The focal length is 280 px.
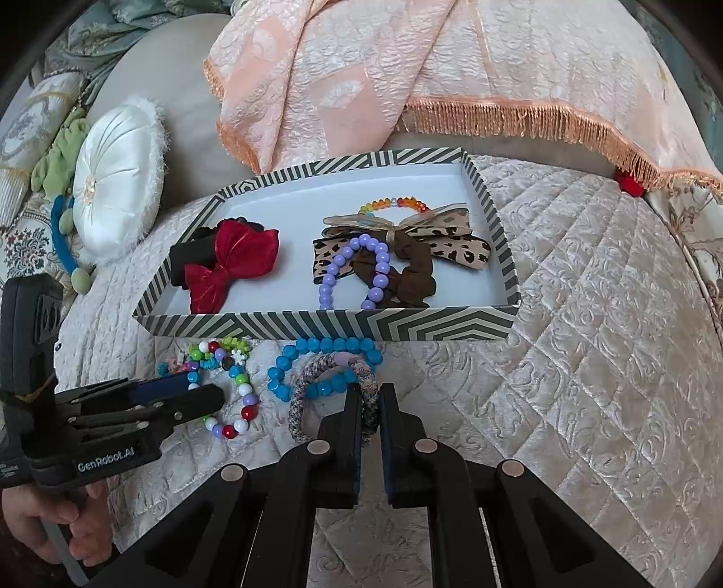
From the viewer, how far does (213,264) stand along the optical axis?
23.5cm

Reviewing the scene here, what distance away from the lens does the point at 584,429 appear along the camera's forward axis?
0.371ft

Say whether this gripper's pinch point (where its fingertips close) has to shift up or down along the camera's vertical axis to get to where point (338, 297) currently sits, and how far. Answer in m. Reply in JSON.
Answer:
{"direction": "up", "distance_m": 0.054}

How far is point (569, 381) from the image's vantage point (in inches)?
5.24

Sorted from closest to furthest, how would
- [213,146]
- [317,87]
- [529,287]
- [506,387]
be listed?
[506,387] < [529,287] < [317,87] < [213,146]

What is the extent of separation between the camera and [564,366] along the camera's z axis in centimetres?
13.9

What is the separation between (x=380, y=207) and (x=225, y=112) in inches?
12.61

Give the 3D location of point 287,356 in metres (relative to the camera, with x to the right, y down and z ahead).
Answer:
(-0.051, 0.024, 0.181)

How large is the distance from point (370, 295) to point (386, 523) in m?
0.130

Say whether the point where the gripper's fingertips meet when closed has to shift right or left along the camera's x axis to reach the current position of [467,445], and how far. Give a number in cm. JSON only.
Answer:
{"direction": "right", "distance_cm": 5.3}

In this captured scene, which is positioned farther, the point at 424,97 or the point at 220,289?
the point at 424,97

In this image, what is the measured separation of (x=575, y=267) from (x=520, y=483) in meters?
0.200

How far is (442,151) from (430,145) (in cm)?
8.5

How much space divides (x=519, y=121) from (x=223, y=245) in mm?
379

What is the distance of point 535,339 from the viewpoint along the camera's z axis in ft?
0.510

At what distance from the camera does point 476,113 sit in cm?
25.9

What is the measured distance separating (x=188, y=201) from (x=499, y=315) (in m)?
0.678

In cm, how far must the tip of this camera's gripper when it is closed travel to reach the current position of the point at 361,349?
4.6

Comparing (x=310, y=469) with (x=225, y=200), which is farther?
(x=225, y=200)

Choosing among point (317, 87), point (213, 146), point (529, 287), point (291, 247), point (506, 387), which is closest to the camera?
point (506, 387)

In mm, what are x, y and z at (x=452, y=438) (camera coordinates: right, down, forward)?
(47, 62, 133)

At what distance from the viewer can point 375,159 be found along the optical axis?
283mm

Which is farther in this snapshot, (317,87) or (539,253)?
(317,87)

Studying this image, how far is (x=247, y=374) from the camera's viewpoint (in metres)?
0.185

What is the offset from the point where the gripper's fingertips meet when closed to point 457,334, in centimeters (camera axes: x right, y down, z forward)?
(5.5, -2.8, 3.2)

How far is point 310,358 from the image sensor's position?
0.183 meters

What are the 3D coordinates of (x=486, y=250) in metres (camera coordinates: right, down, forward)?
(0.089, -0.051, 0.183)
